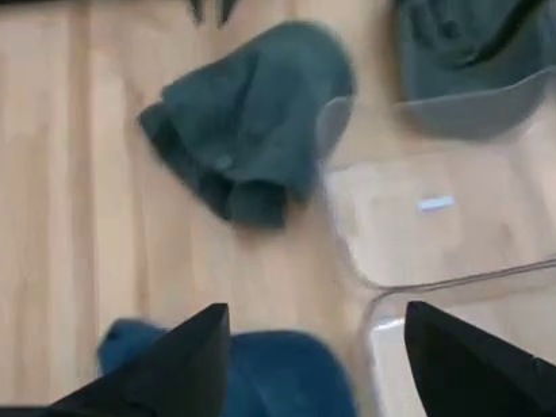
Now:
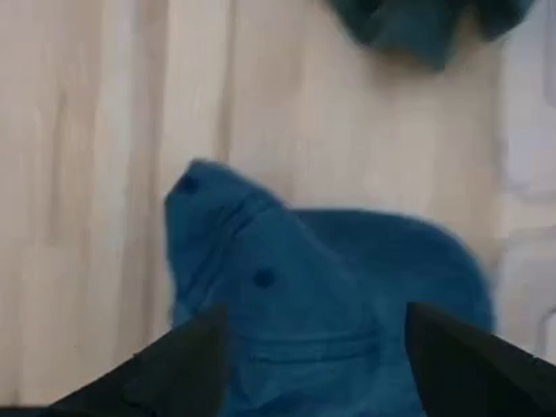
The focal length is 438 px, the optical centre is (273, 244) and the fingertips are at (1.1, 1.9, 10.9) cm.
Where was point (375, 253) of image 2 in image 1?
[258, 361]
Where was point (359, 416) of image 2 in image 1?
out of view
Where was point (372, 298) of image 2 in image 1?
[258, 393]
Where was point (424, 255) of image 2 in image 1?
[293, 355]
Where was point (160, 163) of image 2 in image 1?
[98, 328]
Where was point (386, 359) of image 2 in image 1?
out of view
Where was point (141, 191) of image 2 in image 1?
[85, 350]
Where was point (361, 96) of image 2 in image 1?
[235, 256]
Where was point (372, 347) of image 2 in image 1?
out of view
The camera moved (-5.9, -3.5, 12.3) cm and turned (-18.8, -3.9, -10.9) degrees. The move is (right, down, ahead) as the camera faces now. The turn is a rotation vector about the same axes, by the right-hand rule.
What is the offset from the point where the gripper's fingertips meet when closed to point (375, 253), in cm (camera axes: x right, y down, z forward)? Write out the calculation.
Same point in image 1: (258, 361)
Lens distortion: small
With the camera's turn undone = (258, 361) rotated by (18.8, 3.9, 10.9) degrees = (280, 213)
Disparity in x = 280 - 375 = -95 px
Pixels from centre = 280 - 273 = 7 px
Depth = (focal length * move right - pixels from centre * move ahead) / disparity = (438 * (-5.9) - 7 * 12.3) / (-95) = (-2584.2 - 86.1) / (-95) = -2670.3 / (-95) = 28.1 cm
Right of the camera = (x - centre x) * depth / focal length = (375 - 273) * 28.1 / 438 = 6.5 cm
Down from the camera = (y - centre y) * depth / focal length = (253 - 244) * 28.1 / 438 = 0.6 cm
Offset = (right, down, depth) - fingertips = (6.5, 0.6, 28.1) - (1.1, 1.9, 10.9) = (5.4, -1.3, 17.2) cm
Between the fingers? no
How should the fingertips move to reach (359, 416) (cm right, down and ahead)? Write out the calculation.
Same point in image 1: out of view, so can't triangulate
Depth ~ 28.4 cm
Right of the camera = (x - centre x) * depth / focal length = (359 - 273) * 28.4 / 438 = 5.6 cm
Down from the camera = (y - centre y) * depth / focal length = (416 - 244) * 28.4 / 438 = 11.2 cm
Offset = (right, down, depth) - fingertips = (5.6, 11.2, 28.4) - (1.1, 1.9, 10.9) = (4.5, 9.3, 17.5) cm
Between the fingers? no
